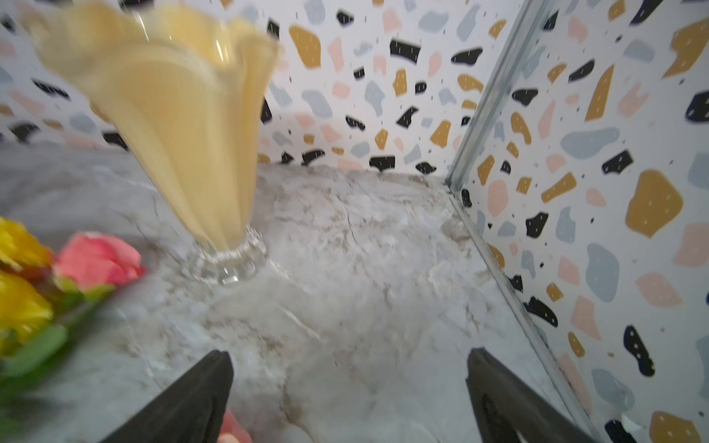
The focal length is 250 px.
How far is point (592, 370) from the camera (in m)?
0.296
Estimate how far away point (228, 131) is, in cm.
17.8
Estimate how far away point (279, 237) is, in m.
0.354
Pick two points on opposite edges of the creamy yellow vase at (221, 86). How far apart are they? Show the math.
Real size ≈ 12.6 cm
Edge pixels: (132, 150), (278, 46)
Size in the image = sqrt((278 - 132)^2 + (150 - 46)^2) = 179 px
